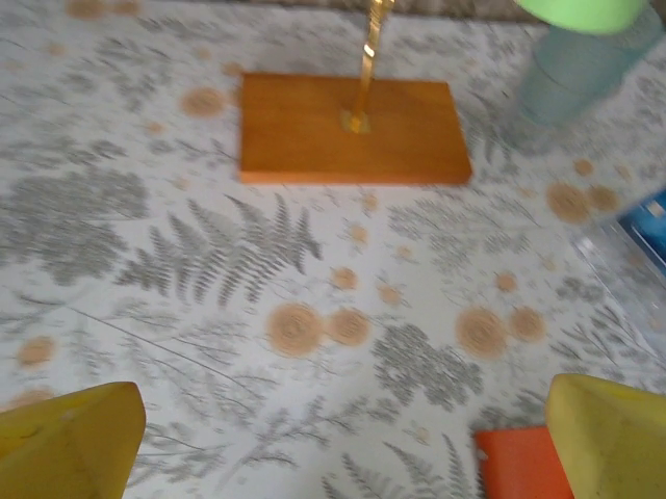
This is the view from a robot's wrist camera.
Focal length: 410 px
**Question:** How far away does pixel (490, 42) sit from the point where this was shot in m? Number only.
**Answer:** 0.491

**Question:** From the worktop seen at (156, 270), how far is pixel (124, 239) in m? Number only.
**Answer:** 0.039

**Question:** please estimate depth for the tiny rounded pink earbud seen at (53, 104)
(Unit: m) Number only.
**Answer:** Not in frame.

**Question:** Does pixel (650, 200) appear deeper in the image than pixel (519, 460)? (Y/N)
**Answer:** Y.

